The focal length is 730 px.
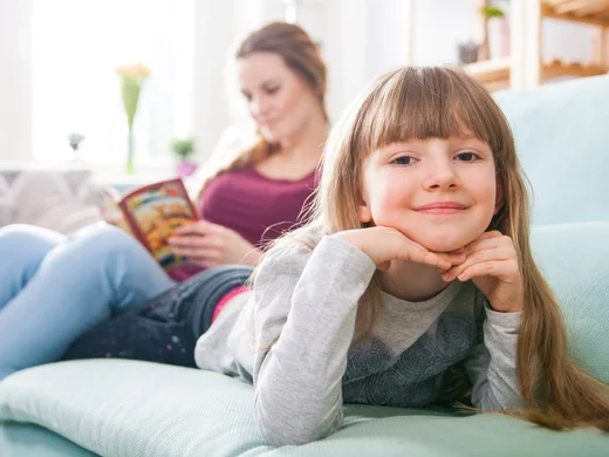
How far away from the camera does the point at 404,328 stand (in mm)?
912

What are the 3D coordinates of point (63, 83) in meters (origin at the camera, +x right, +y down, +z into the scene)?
(-1.10, -0.66, 3.31)

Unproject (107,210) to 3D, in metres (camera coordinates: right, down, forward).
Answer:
(-0.45, -0.04, 1.66)

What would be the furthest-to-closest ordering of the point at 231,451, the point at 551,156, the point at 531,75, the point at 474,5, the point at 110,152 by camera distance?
the point at 110,152
the point at 474,5
the point at 531,75
the point at 551,156
the point at 231,451

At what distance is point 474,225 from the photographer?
2.64 feet

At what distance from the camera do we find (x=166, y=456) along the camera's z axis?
2.70 feet

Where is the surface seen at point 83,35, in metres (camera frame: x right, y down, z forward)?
(-1.01, -0.89, 3.34)

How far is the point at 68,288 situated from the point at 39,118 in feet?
7.13

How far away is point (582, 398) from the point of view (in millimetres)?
833

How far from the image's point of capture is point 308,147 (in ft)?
6.22

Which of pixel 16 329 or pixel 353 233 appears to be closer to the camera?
pixel 353 233

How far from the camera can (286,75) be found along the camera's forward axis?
182 centimetres

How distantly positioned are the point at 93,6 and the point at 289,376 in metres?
3.00

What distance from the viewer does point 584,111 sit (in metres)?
1.20

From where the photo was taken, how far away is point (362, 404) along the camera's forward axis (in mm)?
966

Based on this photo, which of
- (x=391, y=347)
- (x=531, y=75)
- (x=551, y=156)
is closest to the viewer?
(x=391, y=347)

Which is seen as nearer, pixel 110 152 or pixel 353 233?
pixel 353 233

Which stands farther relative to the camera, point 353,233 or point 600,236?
point 600,236

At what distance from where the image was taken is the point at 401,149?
811 mm

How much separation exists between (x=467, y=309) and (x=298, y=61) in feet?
3.47

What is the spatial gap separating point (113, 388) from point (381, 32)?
8.78 ft

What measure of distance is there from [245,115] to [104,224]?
0.68 metres

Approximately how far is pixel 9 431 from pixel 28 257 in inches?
14.4
